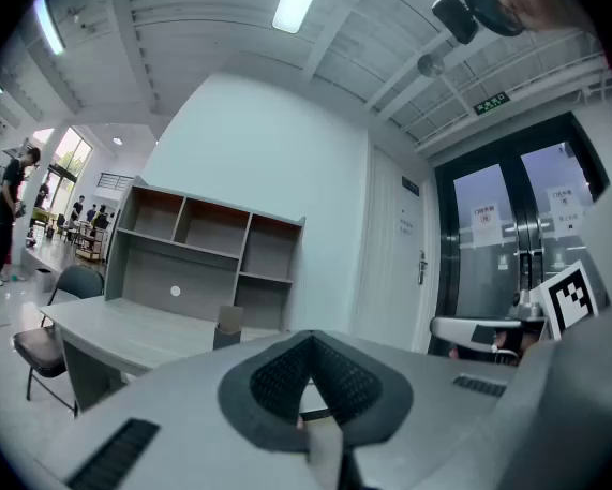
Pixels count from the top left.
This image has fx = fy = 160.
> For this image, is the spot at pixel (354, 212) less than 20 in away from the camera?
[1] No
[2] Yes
1
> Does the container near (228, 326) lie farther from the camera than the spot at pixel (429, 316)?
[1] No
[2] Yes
1
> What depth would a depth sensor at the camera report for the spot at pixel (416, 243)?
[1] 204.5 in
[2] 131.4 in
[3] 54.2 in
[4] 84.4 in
3
